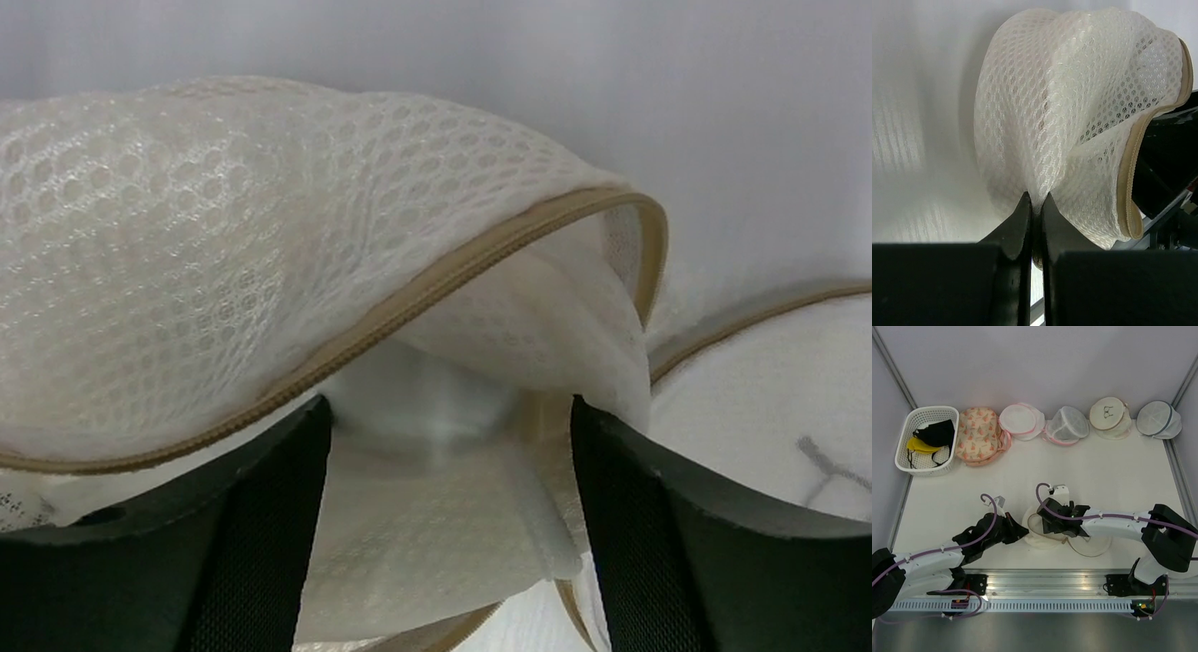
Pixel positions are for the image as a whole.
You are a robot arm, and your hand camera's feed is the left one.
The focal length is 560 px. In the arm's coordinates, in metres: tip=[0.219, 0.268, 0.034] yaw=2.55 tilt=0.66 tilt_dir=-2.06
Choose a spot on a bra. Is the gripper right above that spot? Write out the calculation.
Bra: at (431, 395)
Going straight down, the gripper lands at: (449, 404)
Gap right in the image ≈ -0.004 m
Gap up in the image ≈ 0.003 m
Image right, in the arm's axes = (cos(yaw), sin(yaw)) = (cos(2.55), sin(2.55)) = (-0.830, 0.558)
Image up, in the arm's axes = (-sin(yaw), cos(yaw)) = (-0.558, -0.830)
Move = gap right * image right + gap up * image up = -0.004 * (-0.830, 0.558) + 0.003 * (-0.558, -0.830) = (0.002, -0.005) m
New position = tip + move = (0.219, 0.268) + (0.002, -0.005) = (0.221, 0.263) m
Distance to move = sqrt(0.002^2 + (-0.005)^2) = 0.005 m
Lined up (within 0.02 m)? 0.005 < 0.02, so yes
